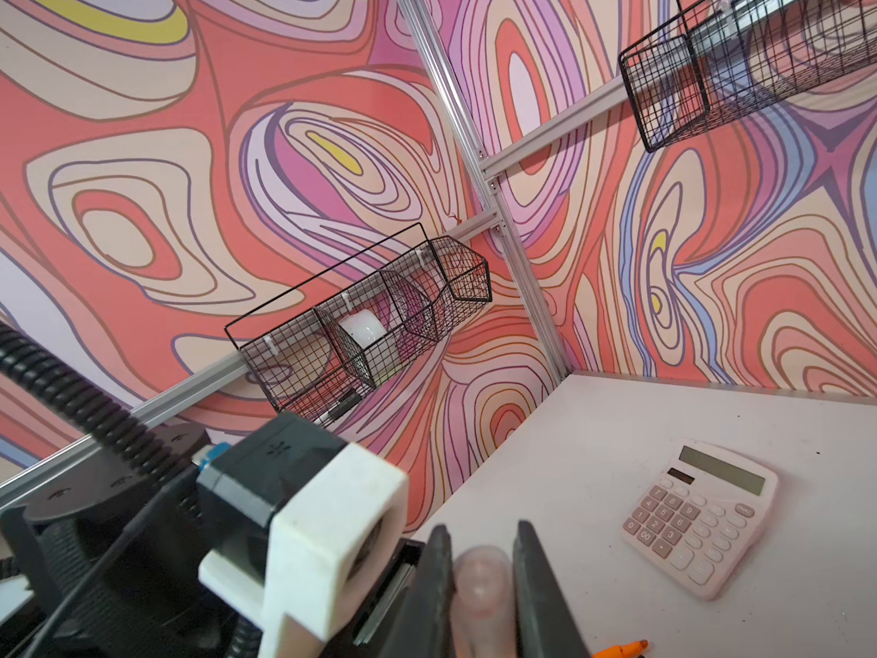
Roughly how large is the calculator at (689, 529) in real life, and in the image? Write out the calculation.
Actual size ≈ 14.8 cm
Edges: (661, 569), (742, 456)
Size in pixels = sqrt((742 - 661)^2 + (569 - 456)^2) = 139 px
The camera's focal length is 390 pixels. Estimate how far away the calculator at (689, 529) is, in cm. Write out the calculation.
Depth = focal length * actual size / size in pixels = 390 * 14.8 / 139 = 41.5 cm
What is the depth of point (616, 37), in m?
0.535
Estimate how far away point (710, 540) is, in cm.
39.6
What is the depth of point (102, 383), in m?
0.492
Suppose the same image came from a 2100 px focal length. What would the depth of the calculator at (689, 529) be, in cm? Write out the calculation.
Depth = focal length * actual size / size in pixels = 2100 * 14.8 / 139 = 223.6 cm
